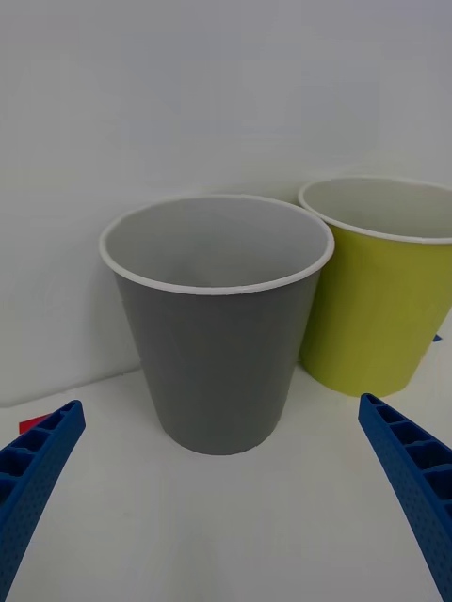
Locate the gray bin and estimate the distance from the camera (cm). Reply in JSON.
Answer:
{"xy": [221, 368], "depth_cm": 31.5}

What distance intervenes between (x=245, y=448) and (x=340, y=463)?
0.103 meters

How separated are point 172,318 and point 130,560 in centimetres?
21.6

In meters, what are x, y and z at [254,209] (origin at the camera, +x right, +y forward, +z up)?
(0.034, 0.415, 0.105)

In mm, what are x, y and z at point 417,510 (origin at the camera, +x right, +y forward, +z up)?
(50, 95, -54)

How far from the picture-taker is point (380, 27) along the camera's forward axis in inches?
15.94

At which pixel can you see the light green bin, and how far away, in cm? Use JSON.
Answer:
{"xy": [376, 309], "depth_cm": 38.3}

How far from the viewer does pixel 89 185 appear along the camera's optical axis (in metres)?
0.365

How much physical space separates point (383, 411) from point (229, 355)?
183 millimetres

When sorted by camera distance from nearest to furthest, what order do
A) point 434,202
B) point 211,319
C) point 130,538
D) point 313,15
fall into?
point 211,319
point 130,538
point 313,15
point 434,202

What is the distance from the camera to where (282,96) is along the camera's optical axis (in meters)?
0.400

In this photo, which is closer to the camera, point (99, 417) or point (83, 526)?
point (83, 526)

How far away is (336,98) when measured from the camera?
0.426m

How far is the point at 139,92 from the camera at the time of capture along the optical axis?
0.341 metres

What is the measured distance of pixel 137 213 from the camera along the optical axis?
0.375 metres

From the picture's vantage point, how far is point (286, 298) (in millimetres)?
279

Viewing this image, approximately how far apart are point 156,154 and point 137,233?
0.273 feet

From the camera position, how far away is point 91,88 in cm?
32.5

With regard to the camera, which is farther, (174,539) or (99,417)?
(99,417)
